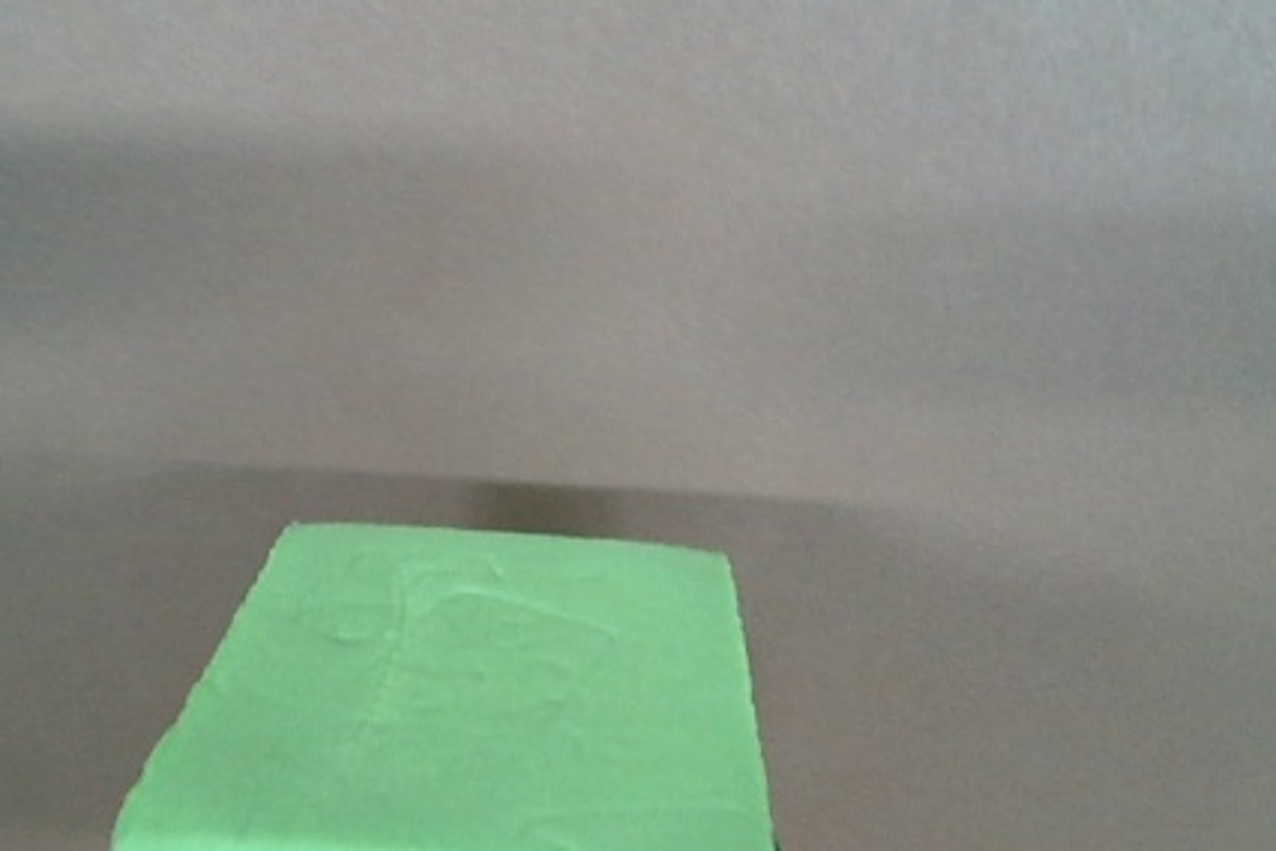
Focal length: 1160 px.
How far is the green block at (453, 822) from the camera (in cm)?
10.7
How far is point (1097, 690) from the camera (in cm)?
20.6
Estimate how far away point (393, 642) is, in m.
0.133
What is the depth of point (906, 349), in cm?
19.0
